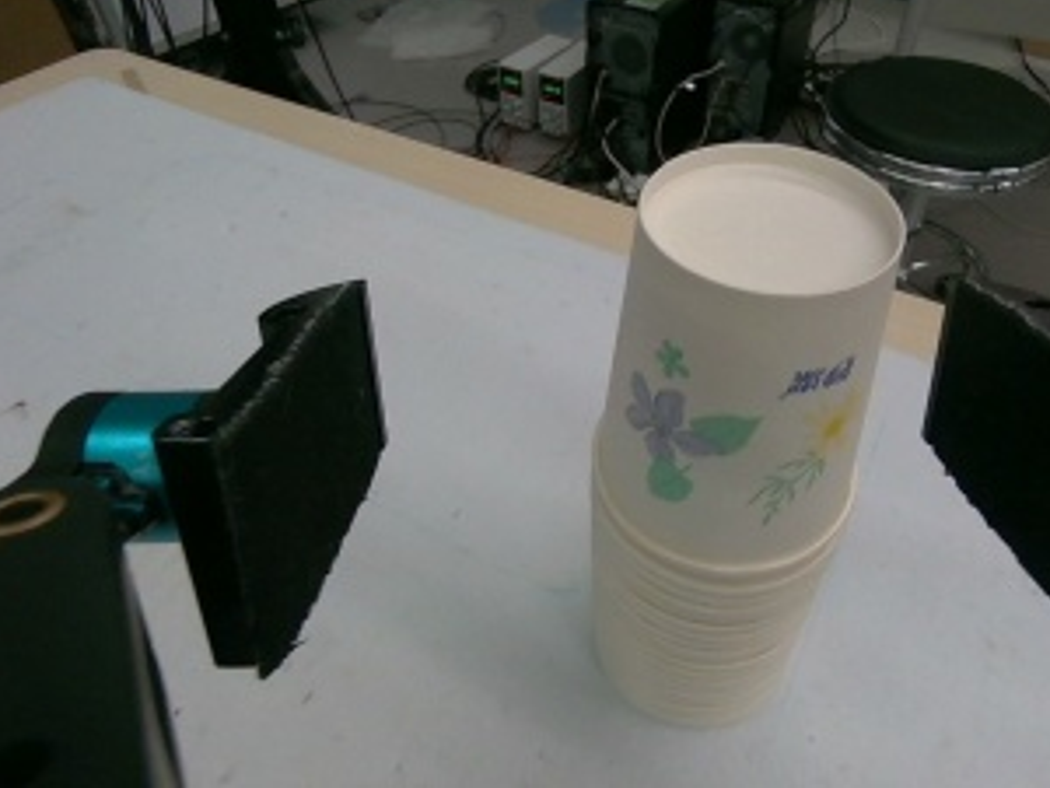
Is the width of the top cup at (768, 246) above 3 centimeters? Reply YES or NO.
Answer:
YES
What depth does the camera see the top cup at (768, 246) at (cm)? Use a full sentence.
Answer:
The z-distance from the camera to the top cup at (768, 246) is 14.8 centimeters.
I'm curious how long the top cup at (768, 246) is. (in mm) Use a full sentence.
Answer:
The longest side of the top cup at (768, 246) is approximately 100 millimeters.
